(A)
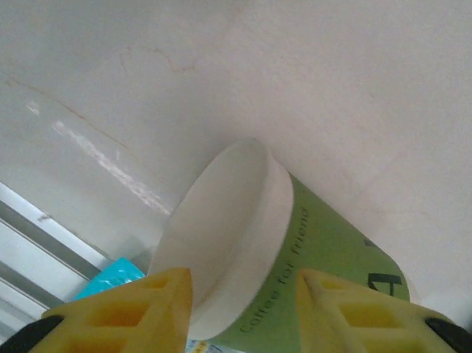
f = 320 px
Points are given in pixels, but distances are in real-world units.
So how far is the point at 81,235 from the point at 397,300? 16.2 cm.
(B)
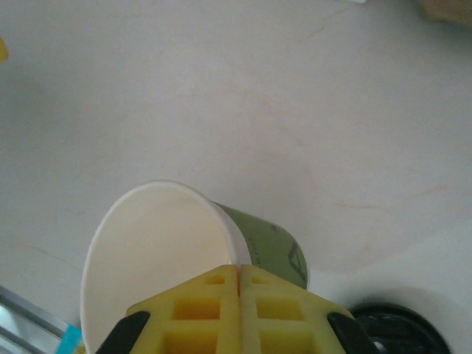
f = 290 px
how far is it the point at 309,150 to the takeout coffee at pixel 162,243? 14.6 cm.
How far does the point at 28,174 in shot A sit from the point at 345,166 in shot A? 17.2 cm.
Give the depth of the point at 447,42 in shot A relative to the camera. 16.8 cm.
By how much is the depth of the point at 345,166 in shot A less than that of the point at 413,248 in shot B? 5.5 cm.
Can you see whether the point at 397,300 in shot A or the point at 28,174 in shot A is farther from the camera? The point at 28,174 in shot A.
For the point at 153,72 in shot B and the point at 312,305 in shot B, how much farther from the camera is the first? 20.3 cm.
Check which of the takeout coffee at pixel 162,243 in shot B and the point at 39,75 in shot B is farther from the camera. The point at 39,75 in shot B.
